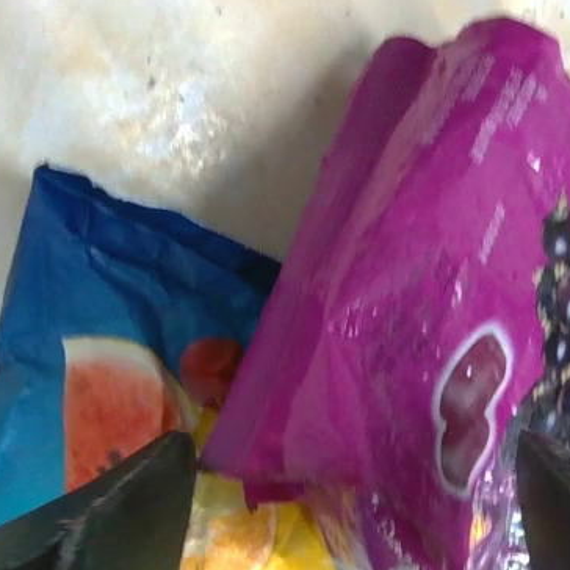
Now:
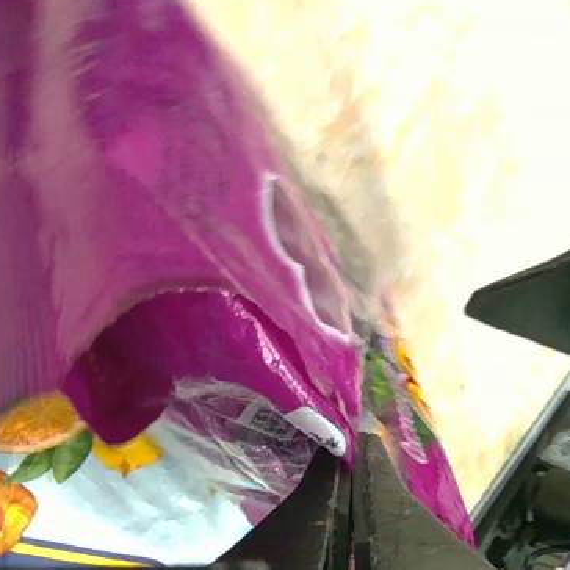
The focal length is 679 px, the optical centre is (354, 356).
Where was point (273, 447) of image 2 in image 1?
moved
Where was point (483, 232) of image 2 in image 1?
out of view
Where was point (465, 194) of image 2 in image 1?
out of view
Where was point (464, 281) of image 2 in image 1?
out of view
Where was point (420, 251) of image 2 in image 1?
out of view
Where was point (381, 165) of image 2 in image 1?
out of view
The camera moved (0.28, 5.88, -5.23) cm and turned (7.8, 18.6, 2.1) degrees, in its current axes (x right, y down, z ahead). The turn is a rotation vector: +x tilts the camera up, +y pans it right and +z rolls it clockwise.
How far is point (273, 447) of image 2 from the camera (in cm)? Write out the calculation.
Same point in image 1: it moved, so can't triangulate
Depth by eye ≈ 13.3 cm
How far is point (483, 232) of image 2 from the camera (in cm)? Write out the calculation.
Same point in image 1: out of view, so can't triangulate
Depth by eye ≈ 43.4 cm
